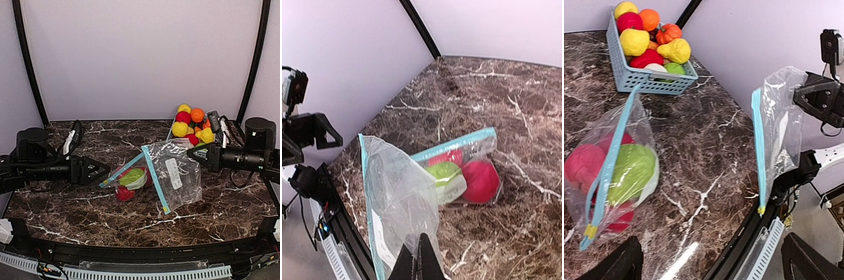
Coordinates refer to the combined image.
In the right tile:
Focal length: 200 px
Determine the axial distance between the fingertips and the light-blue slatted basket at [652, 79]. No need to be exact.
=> 41 cm
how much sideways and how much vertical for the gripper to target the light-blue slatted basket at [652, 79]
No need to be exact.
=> left 14 cm; up 4 cm
